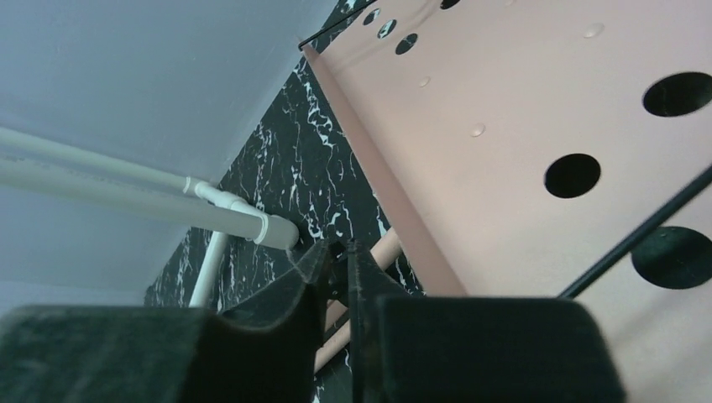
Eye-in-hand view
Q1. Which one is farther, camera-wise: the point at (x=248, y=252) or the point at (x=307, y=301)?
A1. The point at (x=248, y=252).

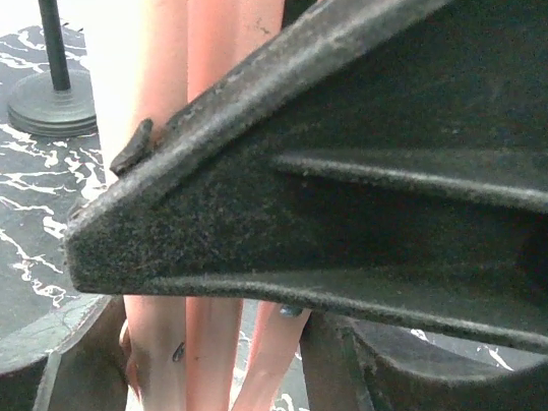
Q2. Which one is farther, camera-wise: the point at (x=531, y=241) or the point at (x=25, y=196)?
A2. The point at (x=25, y=196).

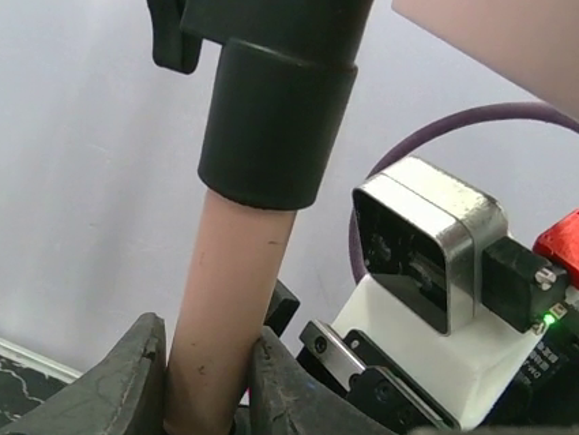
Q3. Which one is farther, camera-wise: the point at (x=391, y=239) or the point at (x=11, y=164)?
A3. The point at (x=11, y=164).

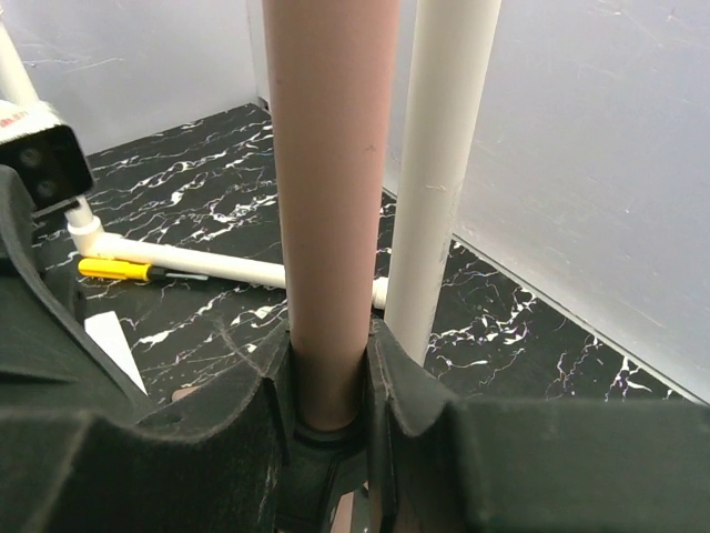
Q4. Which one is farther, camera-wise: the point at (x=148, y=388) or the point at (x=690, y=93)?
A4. The point at (x=148, y=388).

